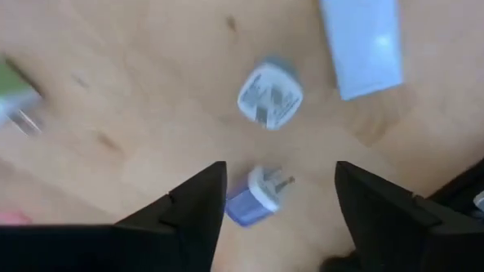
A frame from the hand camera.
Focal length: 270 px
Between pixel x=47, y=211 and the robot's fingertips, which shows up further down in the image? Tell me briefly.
In the image, pixel x=47, y=211 appears further down.
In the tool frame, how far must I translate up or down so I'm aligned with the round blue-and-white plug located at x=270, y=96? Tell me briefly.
Move 20 mm up.
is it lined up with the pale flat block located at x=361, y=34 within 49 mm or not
No.
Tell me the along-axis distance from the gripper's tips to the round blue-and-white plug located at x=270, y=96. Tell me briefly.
Around 45 mm to go.
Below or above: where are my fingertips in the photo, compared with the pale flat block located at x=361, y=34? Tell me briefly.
The fingertips appear below the pale flat block located at x=361, y=34 in the photo.
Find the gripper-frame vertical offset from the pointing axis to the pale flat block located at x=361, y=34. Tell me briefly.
Move the gripper 52 mm up.
